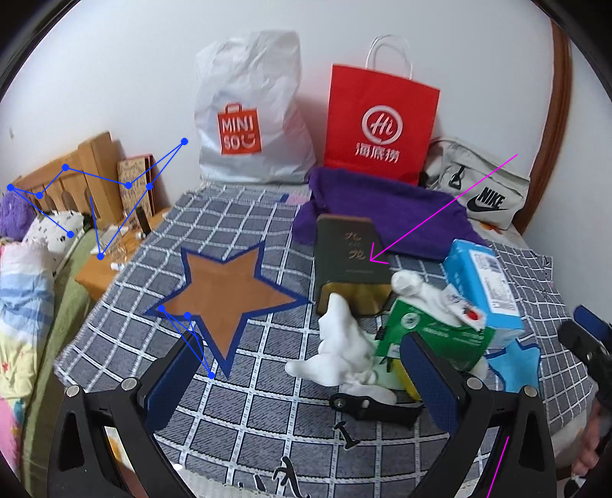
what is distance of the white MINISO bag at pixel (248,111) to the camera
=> about 338 mm
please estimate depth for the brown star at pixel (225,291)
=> about 279 mm
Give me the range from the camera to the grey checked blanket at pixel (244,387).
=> about 202 mm
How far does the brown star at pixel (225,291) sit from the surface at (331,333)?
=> about 145 mm
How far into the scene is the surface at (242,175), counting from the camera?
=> about 459 mm
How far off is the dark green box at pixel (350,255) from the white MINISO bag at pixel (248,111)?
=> about 308 mm
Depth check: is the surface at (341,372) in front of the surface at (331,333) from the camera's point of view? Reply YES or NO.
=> YES
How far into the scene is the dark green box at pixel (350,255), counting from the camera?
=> about 252 mm
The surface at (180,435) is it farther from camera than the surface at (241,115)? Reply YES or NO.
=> NO
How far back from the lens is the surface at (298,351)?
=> about 233 mm
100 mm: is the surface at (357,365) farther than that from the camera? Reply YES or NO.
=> YES
